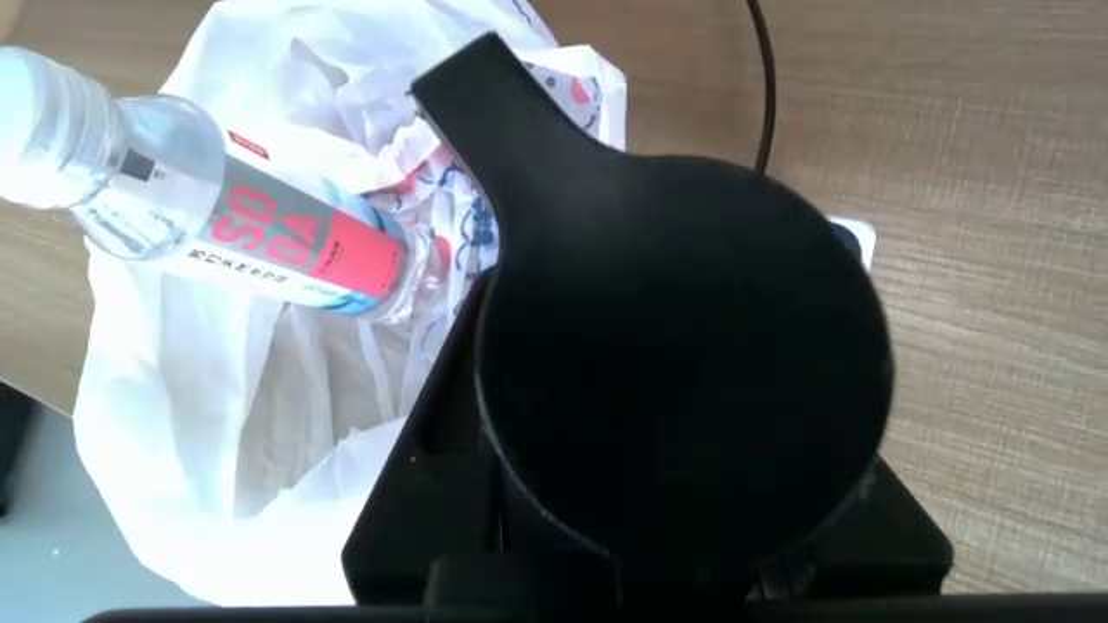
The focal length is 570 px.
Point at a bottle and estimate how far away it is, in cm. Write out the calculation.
Pixel: (179, 196)
Edges: (175, 272), (221, 128)
Apparent size = sqrt((221 - 175)^2 + (272 - 128)^2) = 151 px
Physical size ≈ 5.1 cm
Depth = focal length * physical size / apparent size = 570 * 5.1 / 151 = 19.3 cm
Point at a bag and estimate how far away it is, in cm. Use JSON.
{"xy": [248, 391], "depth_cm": 33.9}
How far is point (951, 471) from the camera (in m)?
0.227
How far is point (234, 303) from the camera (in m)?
0.334
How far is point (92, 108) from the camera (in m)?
0.156
